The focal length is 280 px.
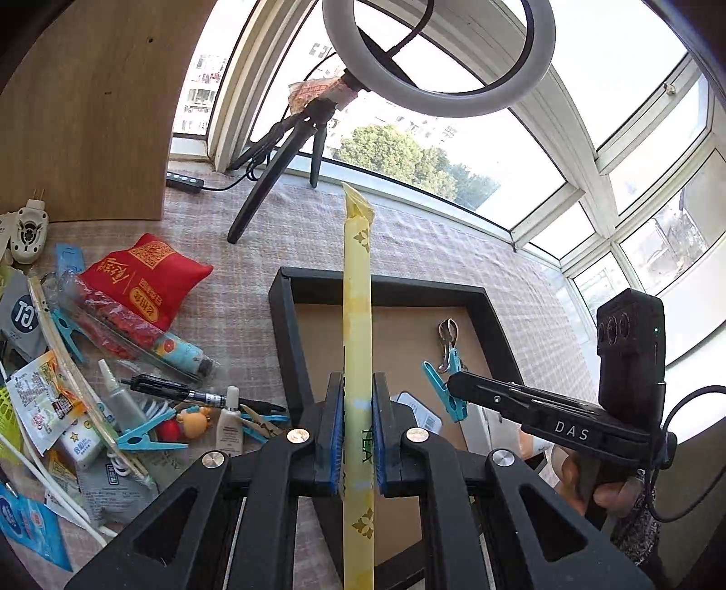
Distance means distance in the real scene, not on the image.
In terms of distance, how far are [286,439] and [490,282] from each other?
2.017ft

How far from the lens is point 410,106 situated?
0.774 ft

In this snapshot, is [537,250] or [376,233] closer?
[376,233]

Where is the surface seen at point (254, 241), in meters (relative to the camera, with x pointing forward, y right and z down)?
(0.312, -0.125, -0.079)

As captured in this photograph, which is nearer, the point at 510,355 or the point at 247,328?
the point at 247,328

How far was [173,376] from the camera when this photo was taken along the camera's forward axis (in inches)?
7.05

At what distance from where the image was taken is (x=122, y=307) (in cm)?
15.8

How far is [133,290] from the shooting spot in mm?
170

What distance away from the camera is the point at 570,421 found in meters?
0.101

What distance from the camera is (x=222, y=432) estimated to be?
0.186 metres

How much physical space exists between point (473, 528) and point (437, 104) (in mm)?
332

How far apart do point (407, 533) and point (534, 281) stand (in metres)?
0.859

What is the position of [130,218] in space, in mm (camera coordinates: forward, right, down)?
(232, -266, -104)

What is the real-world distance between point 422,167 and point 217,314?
1.615 feet

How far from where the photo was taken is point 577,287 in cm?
122.6

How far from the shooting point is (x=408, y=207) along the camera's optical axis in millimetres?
556

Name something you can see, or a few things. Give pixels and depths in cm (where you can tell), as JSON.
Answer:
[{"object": "peg", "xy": [438, 383]}, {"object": "black tray", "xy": [290, 349], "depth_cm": 22.6}, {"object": "long yellow sachet", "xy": [357, 318], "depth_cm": 11.4}, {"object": "ring-light tripod", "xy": [277, 168]}]
